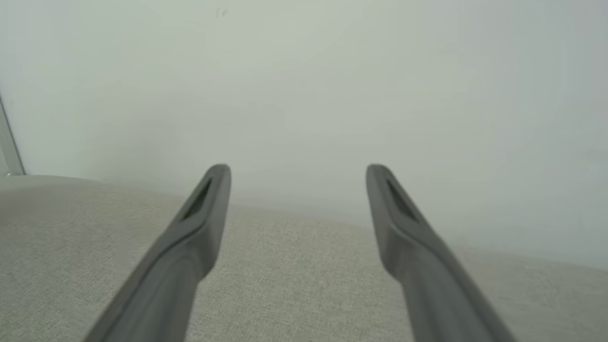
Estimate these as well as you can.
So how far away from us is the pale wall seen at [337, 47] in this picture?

49.9 centimetres.

